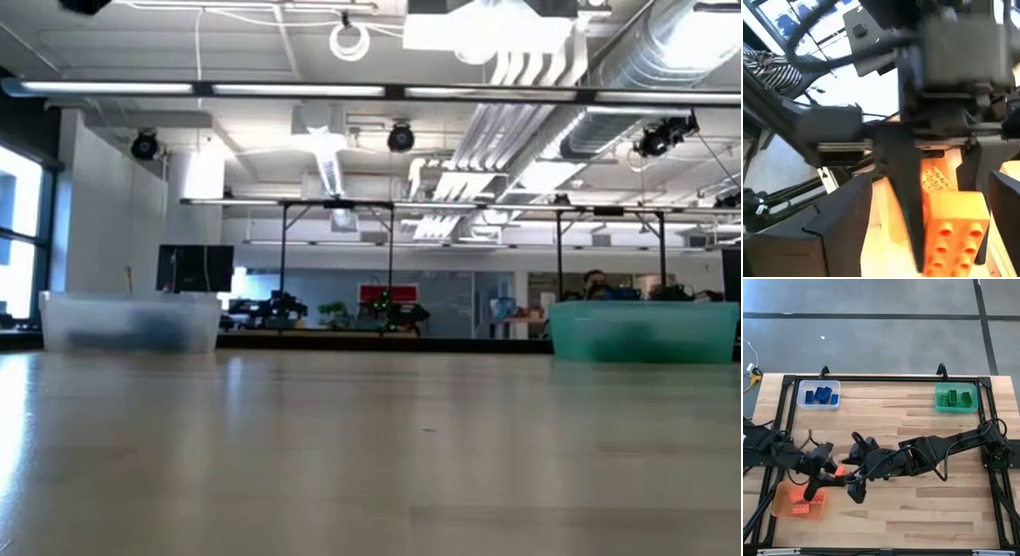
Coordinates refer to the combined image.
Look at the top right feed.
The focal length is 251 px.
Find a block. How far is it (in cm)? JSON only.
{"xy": [954, 225], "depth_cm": 12.9}
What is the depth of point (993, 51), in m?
0.130
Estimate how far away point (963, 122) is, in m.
0.154
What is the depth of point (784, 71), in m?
1.502
